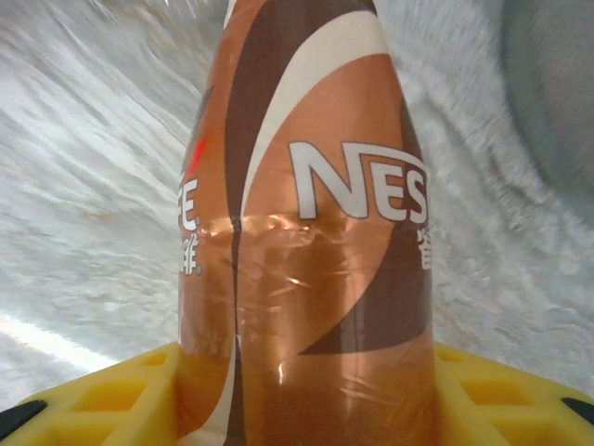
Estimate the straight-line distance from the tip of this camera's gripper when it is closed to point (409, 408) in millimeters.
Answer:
37

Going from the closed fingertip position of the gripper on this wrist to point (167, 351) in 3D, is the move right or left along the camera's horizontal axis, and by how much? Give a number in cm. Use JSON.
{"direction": "left", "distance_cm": 3.2}

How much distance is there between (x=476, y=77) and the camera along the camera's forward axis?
0.586ft

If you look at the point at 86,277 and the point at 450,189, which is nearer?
the point at 86,277

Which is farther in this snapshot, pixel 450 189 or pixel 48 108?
pixel 450 189

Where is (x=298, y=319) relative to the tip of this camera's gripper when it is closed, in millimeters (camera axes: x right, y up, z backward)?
(-1, 20, 35)

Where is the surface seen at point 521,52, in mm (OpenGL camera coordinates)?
(104, 80, -168)

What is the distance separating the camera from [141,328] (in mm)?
156

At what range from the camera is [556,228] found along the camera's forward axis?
18.4cm

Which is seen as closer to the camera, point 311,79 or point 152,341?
point 311,79

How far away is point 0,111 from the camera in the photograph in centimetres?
14.9

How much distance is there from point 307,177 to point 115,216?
123mm

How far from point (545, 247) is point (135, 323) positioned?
0.656 ft

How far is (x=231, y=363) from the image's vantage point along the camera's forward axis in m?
0.06

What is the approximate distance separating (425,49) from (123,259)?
17.1 centimetres

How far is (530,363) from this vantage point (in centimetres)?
18.1

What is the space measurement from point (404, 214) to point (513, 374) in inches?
1.54

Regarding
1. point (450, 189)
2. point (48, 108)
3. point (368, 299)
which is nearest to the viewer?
point (368, 299)

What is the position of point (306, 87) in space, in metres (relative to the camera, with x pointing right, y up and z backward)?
(0.002, 0.024, -0.065)

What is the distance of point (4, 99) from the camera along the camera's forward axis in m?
0.15

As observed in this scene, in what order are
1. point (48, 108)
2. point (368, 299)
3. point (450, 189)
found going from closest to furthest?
point (368, 299)
point (48, 108)
point (450, 189)

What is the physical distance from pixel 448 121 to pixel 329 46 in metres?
0.13

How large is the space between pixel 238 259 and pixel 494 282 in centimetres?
16.1

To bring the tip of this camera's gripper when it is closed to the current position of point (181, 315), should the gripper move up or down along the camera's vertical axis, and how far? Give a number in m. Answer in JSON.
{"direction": "up", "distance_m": 0.017}

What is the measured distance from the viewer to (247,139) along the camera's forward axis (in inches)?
2.52

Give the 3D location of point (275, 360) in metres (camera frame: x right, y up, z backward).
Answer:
(-0.004, -0.022, -0.058)

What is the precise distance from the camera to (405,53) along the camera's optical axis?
0.570 ft
